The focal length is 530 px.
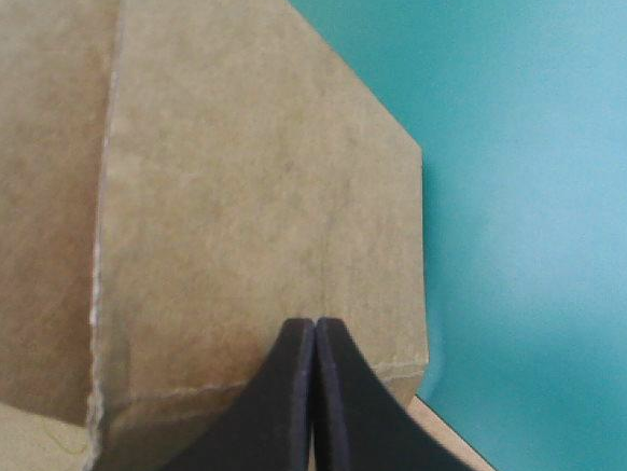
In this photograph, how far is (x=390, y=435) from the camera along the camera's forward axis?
7.6 cm

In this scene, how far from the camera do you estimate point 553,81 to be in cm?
25.0

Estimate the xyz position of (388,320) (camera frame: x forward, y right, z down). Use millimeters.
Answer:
(200, 28, 32)

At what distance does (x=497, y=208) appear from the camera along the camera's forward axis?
0.828ft

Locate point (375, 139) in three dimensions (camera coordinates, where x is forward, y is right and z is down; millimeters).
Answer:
(198, 23, -36)

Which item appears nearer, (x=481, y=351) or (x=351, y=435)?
(x=351, y=435)

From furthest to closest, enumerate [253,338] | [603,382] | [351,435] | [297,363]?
[603,382]
[253,338]
[297,363]
[351,435]

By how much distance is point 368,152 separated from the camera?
0.191 meters

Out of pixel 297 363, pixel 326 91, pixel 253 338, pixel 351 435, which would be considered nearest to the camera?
pixel 351 435

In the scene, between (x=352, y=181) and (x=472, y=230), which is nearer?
(x=352, y=181)

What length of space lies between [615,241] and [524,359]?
0.063 m

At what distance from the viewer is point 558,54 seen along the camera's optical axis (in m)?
0.251

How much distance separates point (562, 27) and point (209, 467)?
0.852ft

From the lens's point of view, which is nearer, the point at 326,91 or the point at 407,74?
the point at 326,91

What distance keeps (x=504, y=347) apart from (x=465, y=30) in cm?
15.8

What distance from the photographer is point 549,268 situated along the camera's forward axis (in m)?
0.238

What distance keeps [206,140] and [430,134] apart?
0.184 meters

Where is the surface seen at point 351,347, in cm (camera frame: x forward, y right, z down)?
(10.3, 0.7, 2.2)

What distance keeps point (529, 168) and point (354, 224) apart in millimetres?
116

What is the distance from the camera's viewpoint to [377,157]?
0.199m

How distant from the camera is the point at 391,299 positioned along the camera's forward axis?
205 millimetres

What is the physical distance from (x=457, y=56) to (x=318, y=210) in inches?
6.40

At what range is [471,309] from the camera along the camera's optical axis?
250 mm
